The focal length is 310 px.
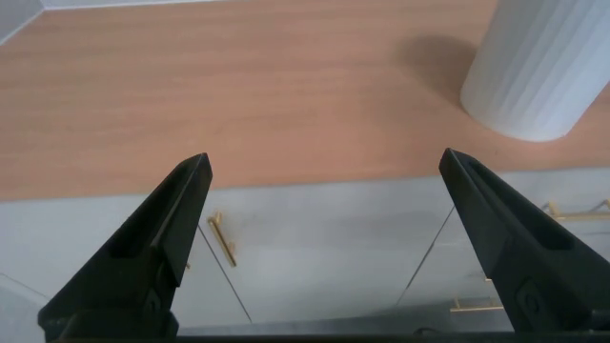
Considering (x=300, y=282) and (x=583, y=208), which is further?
(x=300, y=282)

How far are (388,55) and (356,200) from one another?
1.034 ft

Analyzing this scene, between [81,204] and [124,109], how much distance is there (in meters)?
0.167

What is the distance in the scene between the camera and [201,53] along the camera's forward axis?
1.977 feet

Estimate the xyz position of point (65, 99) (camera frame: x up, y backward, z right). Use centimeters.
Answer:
(12.5, -50.7, -39.8)

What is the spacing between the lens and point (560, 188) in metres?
0.485

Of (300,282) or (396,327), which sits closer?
(300,282)

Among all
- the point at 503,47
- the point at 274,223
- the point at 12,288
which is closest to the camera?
the point at 503,47

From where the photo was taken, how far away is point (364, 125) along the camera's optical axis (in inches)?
18.24

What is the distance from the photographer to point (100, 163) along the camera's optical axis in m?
0.412

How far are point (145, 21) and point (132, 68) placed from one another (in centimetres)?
21.1

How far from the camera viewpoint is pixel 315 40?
0.643m

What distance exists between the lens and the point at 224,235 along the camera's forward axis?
52.9 centimetres

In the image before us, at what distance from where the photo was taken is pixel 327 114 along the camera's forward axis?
478mm

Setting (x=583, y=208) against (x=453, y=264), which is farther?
(x=453, y=264)

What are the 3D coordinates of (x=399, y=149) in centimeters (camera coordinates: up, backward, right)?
(3.6, -42.9, 12.9)

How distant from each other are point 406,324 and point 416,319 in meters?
0.039

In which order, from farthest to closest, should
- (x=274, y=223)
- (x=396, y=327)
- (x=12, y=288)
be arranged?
(x=396, y=327)
(x=12, y=288)
(x=274, y=223)

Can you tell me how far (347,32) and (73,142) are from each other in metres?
0.545

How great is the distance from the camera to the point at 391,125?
464 mm

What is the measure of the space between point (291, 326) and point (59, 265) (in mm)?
731

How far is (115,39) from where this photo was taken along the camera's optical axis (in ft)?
2.128

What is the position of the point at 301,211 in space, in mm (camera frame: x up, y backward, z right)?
(-55, -482, -6)
